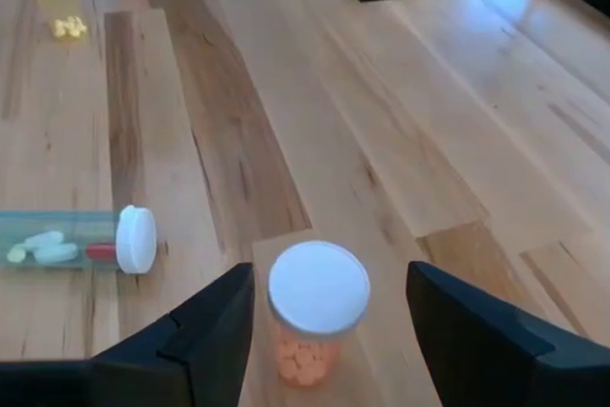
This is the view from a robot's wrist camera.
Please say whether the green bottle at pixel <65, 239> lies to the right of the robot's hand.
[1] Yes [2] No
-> [2]
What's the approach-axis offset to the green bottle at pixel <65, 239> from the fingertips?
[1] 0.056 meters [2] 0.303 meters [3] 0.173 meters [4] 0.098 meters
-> [1]
